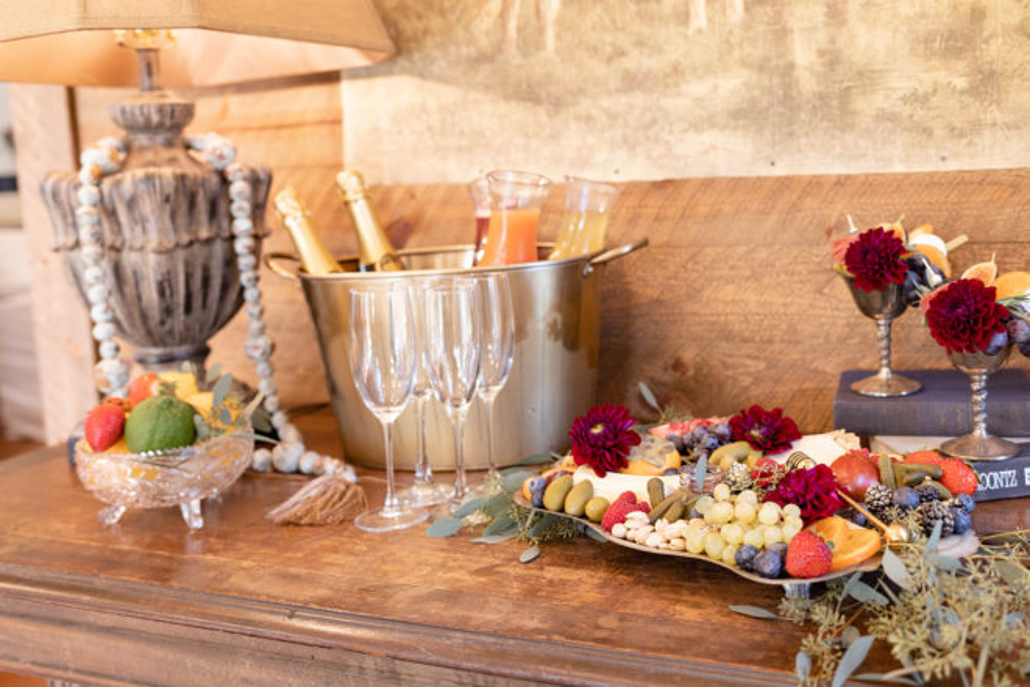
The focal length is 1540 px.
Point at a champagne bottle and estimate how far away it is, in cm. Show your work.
Location: (367, 225)
Edges: (344, 170), (386, 270)
Apparent size = sqrt((386 - 344)**2 + (270 - 170)**2) = 108 px
Physical size ~ 12.9 cm
Depth = focal length * physical size / apparent size = 1540 * 12.9 / 108 = 183.9 cm
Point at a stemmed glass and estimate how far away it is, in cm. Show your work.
Location: (384, 380)
Edges: (381, 286), (390, 530)
Apparent size = sqrt((390 - 381)**2 + (530 - 286)**2) = 244 px
Physical size ~ 24.1 cm
Depth = focal length * physical size / apparent size = 1540 * 24.1 / 244 = 152.1 cm
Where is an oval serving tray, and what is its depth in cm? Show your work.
Location: (706, 559)
Edges: (512, 497), (877, 569)
Apparent size = sqrt((877 - 512)**2 + (569 - 497)**2) = 372 px
Physical size ~ 31.5 cm
Depth = focal length * physical size / apparent size = 1540 * 31.5 / 372 = 130.4 cm
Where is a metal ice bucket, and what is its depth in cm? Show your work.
Location: (534, 364)
Edges: (325, 364), (596, 348)
Apparent size = sqrt((596 - 325)**2 + (364 - 348)**2) = 271 px
Physical size ~ 30.3 cm
Depth = focal length * physical size / apparent size = 1540 * 30.3 / 271 = 172.2 cm
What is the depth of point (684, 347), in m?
1.883
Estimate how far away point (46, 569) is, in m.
1.514
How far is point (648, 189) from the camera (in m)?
1.870
